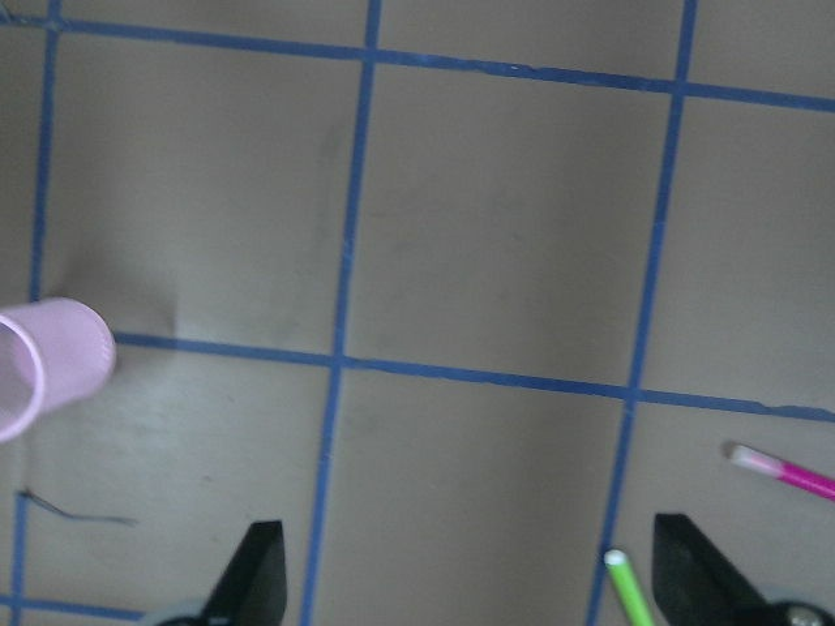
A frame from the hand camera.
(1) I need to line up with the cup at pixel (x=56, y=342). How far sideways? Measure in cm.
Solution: Left by 26.3 cm
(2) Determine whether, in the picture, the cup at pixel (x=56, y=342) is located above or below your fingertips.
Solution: Above
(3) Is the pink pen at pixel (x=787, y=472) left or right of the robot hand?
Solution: Right
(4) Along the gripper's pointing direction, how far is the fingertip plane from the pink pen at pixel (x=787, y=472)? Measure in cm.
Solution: 31.3 cm
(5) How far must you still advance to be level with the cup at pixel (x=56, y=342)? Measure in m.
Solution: 0.259 m
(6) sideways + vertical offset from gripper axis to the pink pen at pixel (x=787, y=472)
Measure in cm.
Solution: Right by 28.0 cm and down by 10.5 cm
